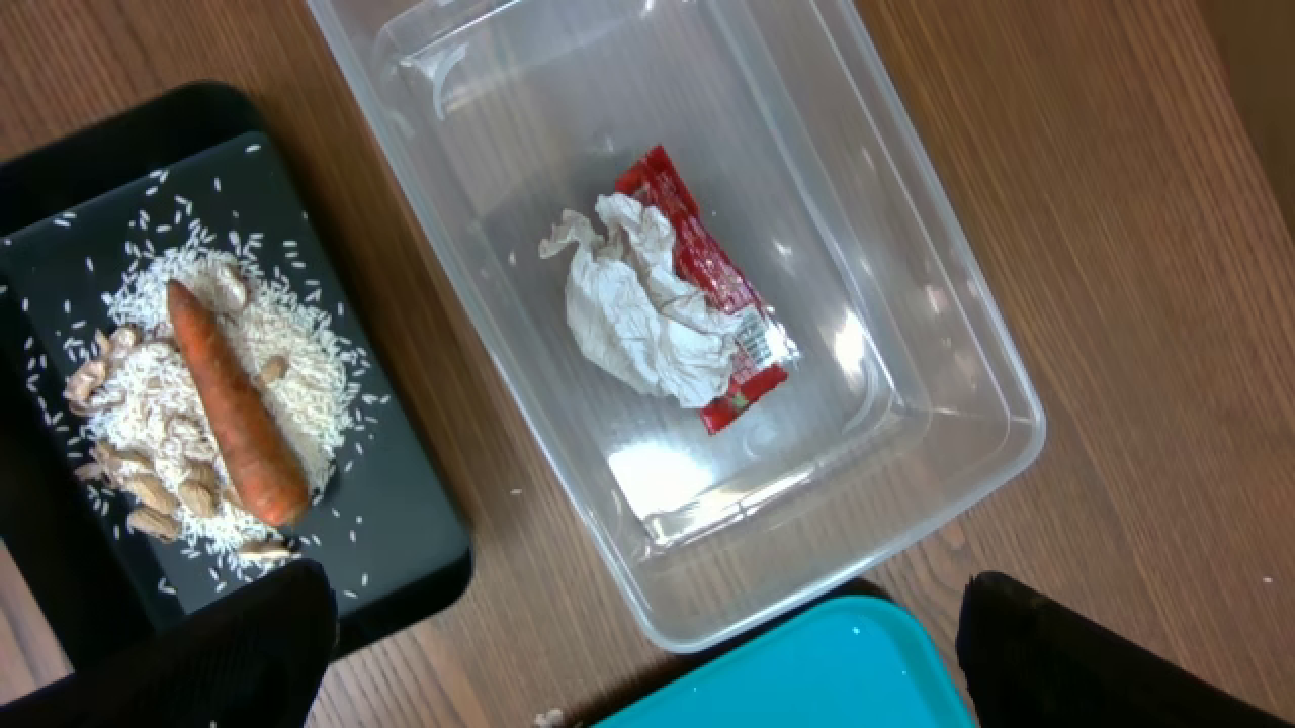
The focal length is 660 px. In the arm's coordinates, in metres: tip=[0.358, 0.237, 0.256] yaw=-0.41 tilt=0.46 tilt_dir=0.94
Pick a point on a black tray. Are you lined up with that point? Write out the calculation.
Black tray: at (191, 134)
Where the gripper would land: (596, 423)
Offset right in the picture: about -0.200 m
Offset up in the picture: about 0.144 m
Picture right, in the arm's axes = (cos(yaw), sin(yaw)) = (cos(-0.41), sin(-0.41)) = (0.917, -0.399)
Picture up, in the arm's axes = (-sin(yaw), cos(yaw)) = (0.399, 0.917)
Move = offset right * picture right + offset up * picture up = -0.200 * (0.917, -0.399) + 0.144 * (0.399, 0.917) = (-0.126, 0.212) m
Target = tip + move = (0.358, 0.237) + (-0.126, 0.212) = (0.232, 0.449) m
Distance to move = sqrt((-0.126)^2 + 0.212^2) = 0.247 m
Lined up (within 0.02 m)? 0.247 >= 0.02, so no
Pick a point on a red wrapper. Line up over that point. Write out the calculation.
Red wrapper: at (650, 183)
Where the gripper would land: (596, 423)
Offset right in the picture: about 0.023 m
Offset up in the picture: about 0.116 m
Picture right, in the arm's axes = (cos(yaw), sin(yaw)) = (cos(-0.41), sin(-0.41)) = (0.917, -0.399)
Picture up, in the arm's axes = (-sin(yaw), cos(yaw)) = (0.399, 0.917)
Move = offset right * picture right + offset up * picture up = 0.023 * (0.917, -0.399) + 0.116 * (0.399, 0.917) = (0.067, 0.097) m
Target = tip + move = (0.358, 0.237) + (0.067, 0.097) = (0.425, 0.334) m
Distance to move = sqrt(0.067^2 + 0.097^2) = 0.118 m
Lined up to begin with (within 0.02 m)? 0.118 >= 0.02, so no
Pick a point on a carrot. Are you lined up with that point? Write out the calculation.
Carrot: at (264, 464)
Where the gripper would land: (596, 423)
Offset right in the picture: about -0.160 m
Offset up in the picture: about -0.017 m
Picture right, in the arm's axes = (cos(yaw), sin(yaw)) = (cos(-0.41), sin(-0.41)) = (0.917, -0.399)
Picture up, in the arm's axes = (-sin(yaw), cos(yaw)) = (0.399, 0.917)
Move = offset right * picture right + offset up * picture up = -0.160 * (0.917, -0.399) + (-0.017) * (0.399, 0.917) = (-0.154, 0.048) m
Target = tip + move = (0.358, 0.237) + (-0.154, 0.048) = (0.204, 0.285) m
Distance to move = sqrt((-0.154)^2 + 0.048^2) = 0.161 m
Lined up (within 0.02 m)? 0.161 >= 0.02, so no
